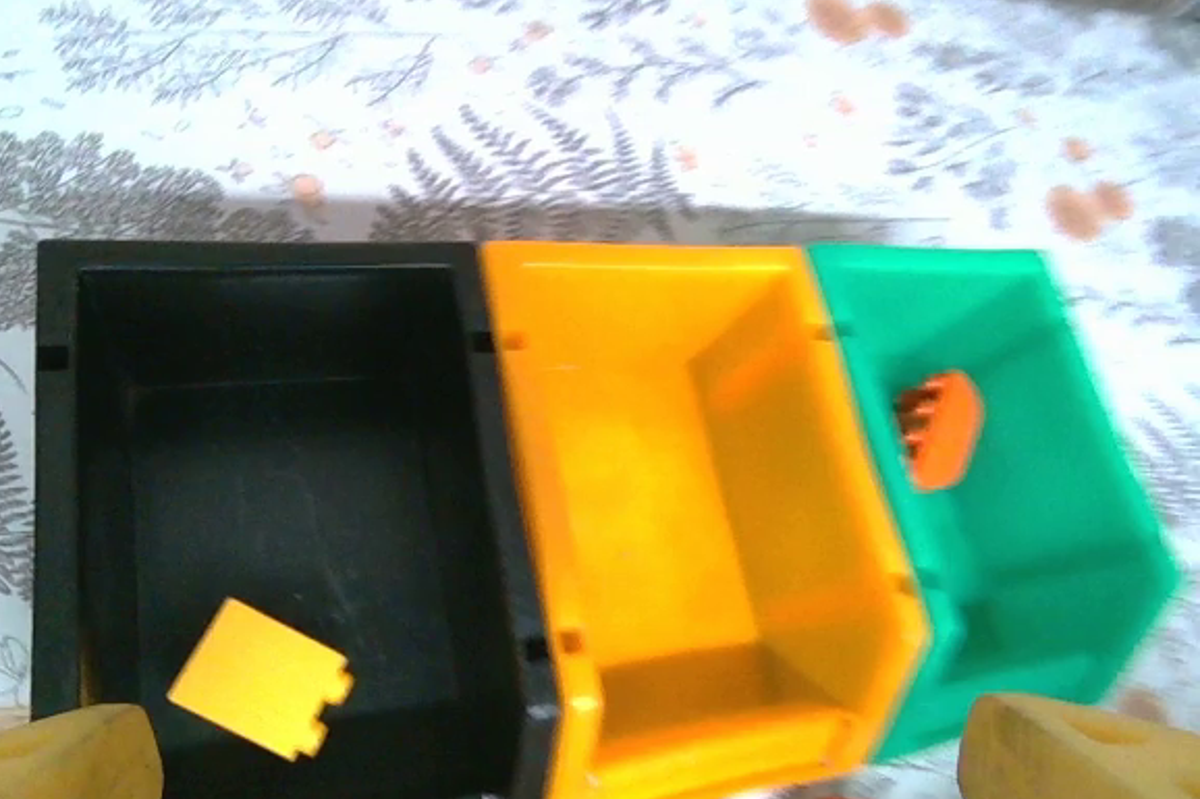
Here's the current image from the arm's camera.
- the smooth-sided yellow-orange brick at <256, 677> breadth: 3.9 centimetres
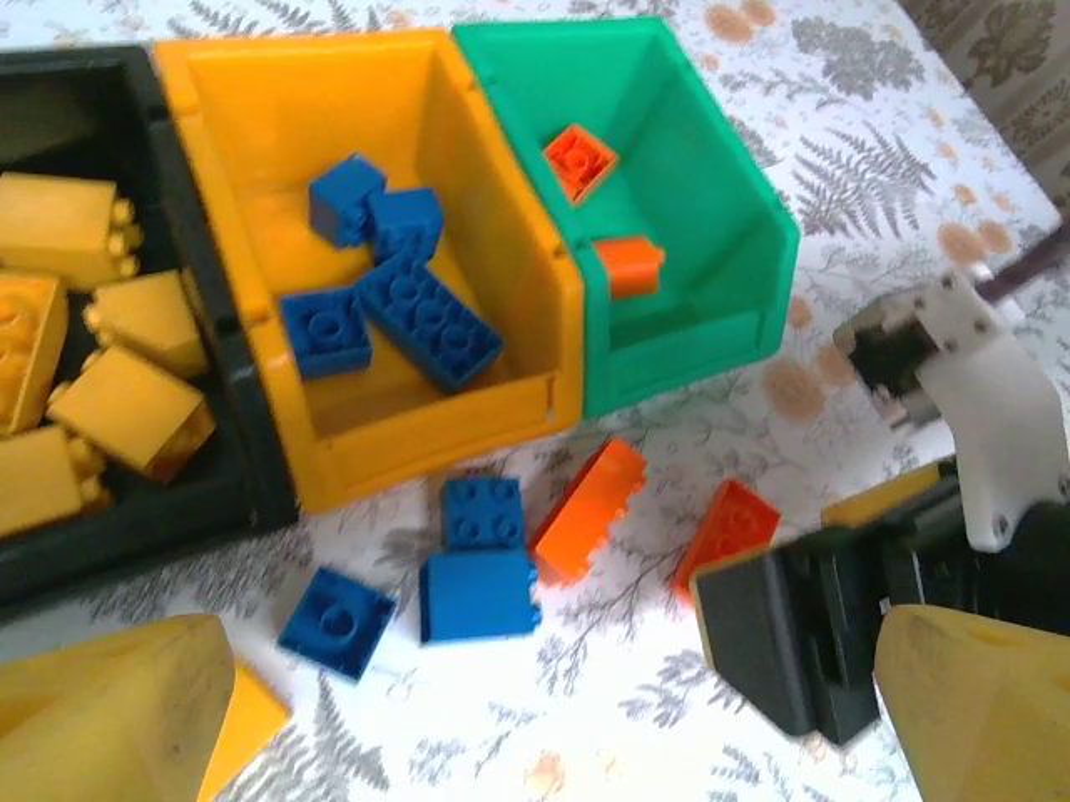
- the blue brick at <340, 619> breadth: 3.1 centimetres
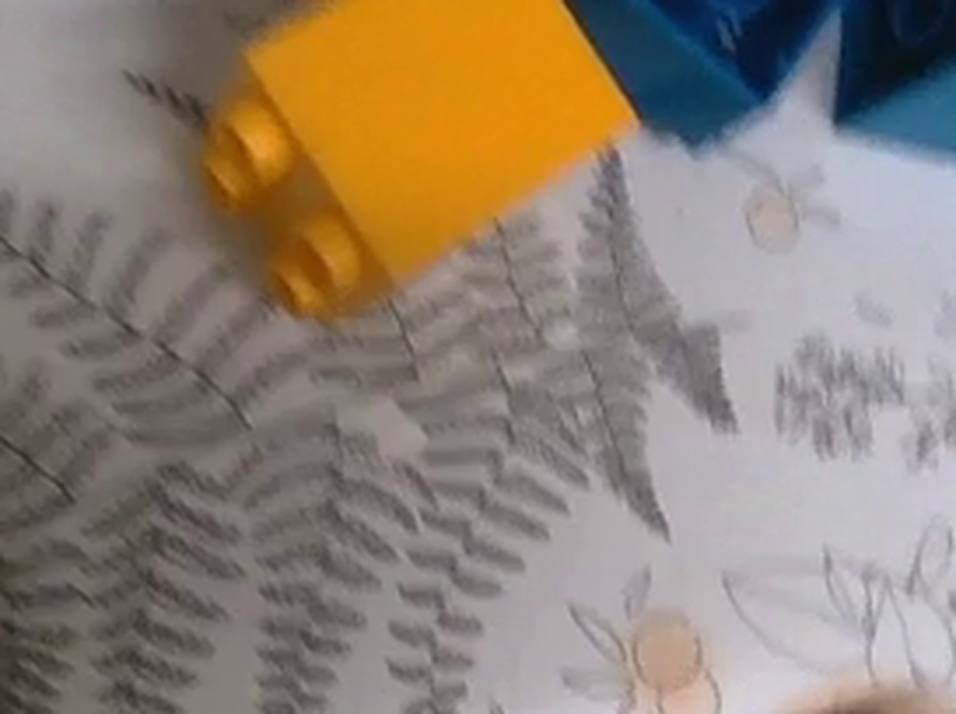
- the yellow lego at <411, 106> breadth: 3.1 centimetres
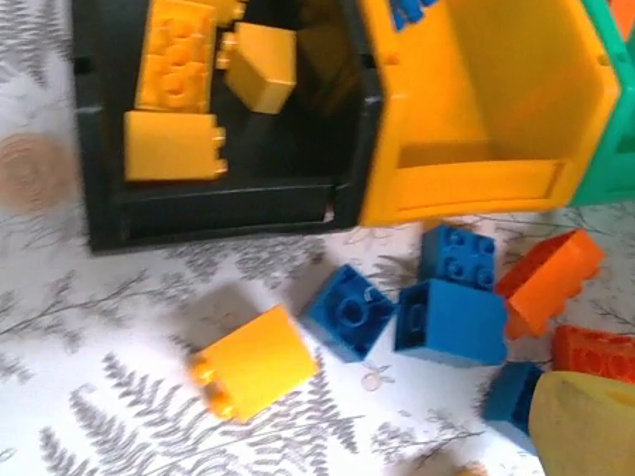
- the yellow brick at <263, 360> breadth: 3.1 centimetres
